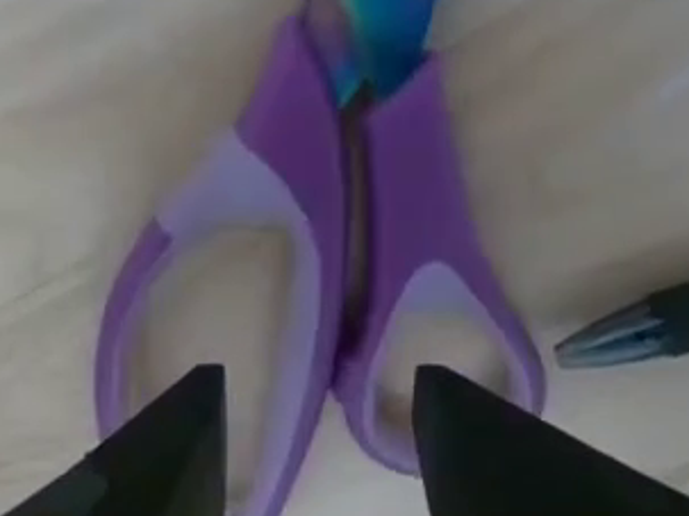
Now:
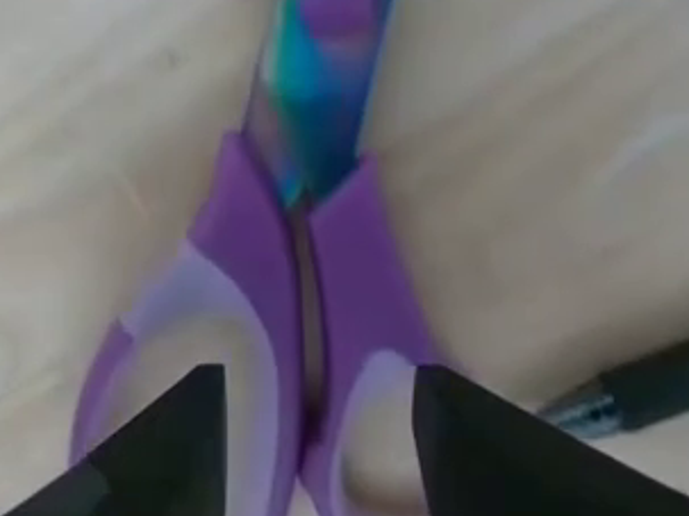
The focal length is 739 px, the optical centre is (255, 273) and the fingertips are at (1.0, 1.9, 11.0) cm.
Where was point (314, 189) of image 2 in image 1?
[375, 88]
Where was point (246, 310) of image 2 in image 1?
[293, 211]
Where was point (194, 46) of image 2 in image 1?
out of view
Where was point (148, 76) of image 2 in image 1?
out of view
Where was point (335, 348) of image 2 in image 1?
[380, 263]
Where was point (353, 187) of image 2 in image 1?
[415, 87]
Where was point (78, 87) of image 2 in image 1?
out of view
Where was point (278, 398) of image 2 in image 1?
[322, 306]
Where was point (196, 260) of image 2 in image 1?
[243, 155]
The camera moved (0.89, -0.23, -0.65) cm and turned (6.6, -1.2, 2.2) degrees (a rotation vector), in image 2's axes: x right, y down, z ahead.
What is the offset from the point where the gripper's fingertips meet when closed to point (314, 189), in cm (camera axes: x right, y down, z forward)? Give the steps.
Same point in image 1: (375, 88)
Lens distortion: small
Corrected for the turn = (375, 88) rotated by (-6.6, 1.2, -2.2) degrees = (383, 171)
Disparity in x = 383 - 314 = 69 px
Pixels from centre = 383 - 255 = 128 px
Depth = (focal length * move right - pixels from centre * move ahead) / disparity = (739 * 0.89 - 128 * (-0.65)) / 69 = (657.71 - (-83.2)) / 69 = 740.91 / 69 = 10.7 cm
Right of the camera = (x - centre x) * depth / focal length = (314 - 255) * 10.7 / 739 = 0.9 cm
Down from the camera = (y - centre y) * depth / focal length = (189 - 273) * 10.7 / 739 = -1.2 cm
From the fingertips = (right, down, depth) - fingertips = (0.9, -1.2, 10.7) - (1.0, 1.9, 11.0) = (-0.1, -3.1, -0.3) cm
Between the fingers? no
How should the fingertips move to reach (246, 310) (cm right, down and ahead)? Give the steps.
Same point in image 1: (293, 211)
Lens distortion: small
Corrected for the turn = (293, 211) rotated by (-6.6, 1.2, -2.2) degrees = (308, 295)
Disparity in x = 308 - 246 = 62 px
Pixels from centre = 308 - 255 = 53 px
Depth = (focal length * move right - pixels from centre * move ahead) / disparity = (739 * 0.89 - 53 * (-0.65)) / 62 = (657.71 - (-34.45)) / 62 = 692.16 / 62 = 11.2 cm
Right of the camera = (x - centre x) * depth / focal length = (246 - 255) * 11.2 / 739 = -0.1 cm
Down from the camera = (y - centre y) * depth / focal length = (310 - 273) * 11.2 / 739 = 0.6 cm
From the fingertips = (right, down, depth) - fingertips = (-0.1, 0.6, 11.2) - (1.0, 1.9, 11.0) = (-1.1, -1.3, 0.2) cm
Between the fingers? maybe
